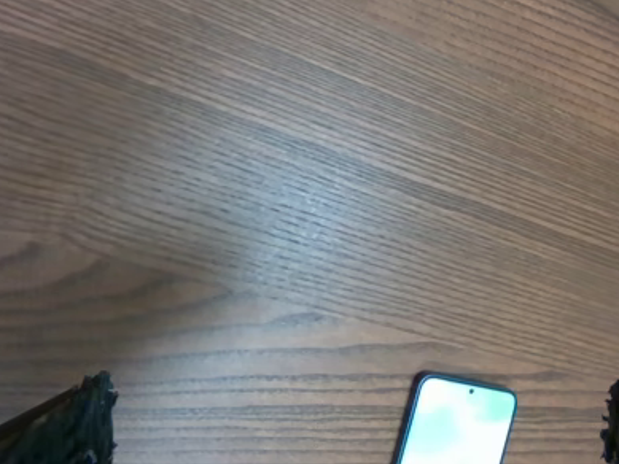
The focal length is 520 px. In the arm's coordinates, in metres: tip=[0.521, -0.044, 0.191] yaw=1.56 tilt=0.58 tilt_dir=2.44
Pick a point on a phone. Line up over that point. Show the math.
Phone: pixel (462, 410)
Going straight down, the gripper lands at: (220, 284)
Error right in the image: about 0.146 m
Error up in the image: about -0.084 m
Image right, in the arm's axes = (cos(yaw), sin(yaw)) = (cos(1.56), sin(1.56)) = (0.011, 1.000)
Image up, in the arm's axes = (-sin(yaw), cos(yaw)) = (-1.000, 0.011)
Move = error right * image right + error up * image up = 0.146 * (0.011, 1.000) + (-0.084) * (-1.000, 0.011) = (0.086, 0.145) m
New position = tip + move = (0.521, -0.044) + (0.086, 0.145) = (0.607, 0.101) m
Distance to move = sqrt(0.086^2 + 0.145^2) = 0.169 m
Lined up already (within 0.02 m)? 0.169 >= 0.02, so no
